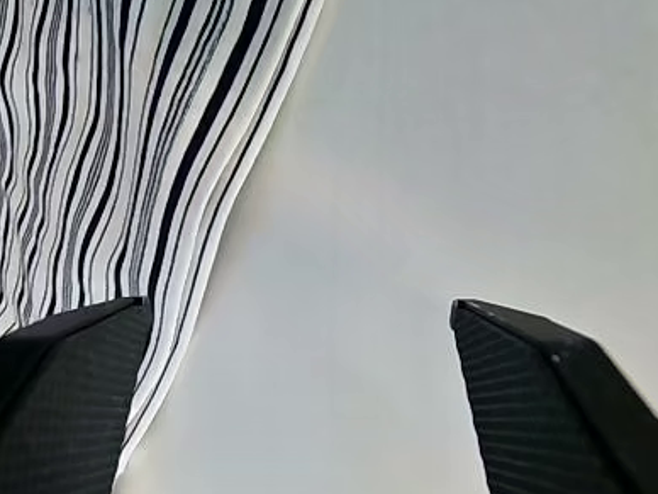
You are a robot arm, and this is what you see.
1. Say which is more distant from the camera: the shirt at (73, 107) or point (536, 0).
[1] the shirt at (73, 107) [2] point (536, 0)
1
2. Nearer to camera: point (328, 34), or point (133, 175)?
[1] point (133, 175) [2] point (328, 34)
2
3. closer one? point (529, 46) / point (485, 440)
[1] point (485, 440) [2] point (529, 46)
1
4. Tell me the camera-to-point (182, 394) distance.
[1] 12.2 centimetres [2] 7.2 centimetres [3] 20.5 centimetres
3
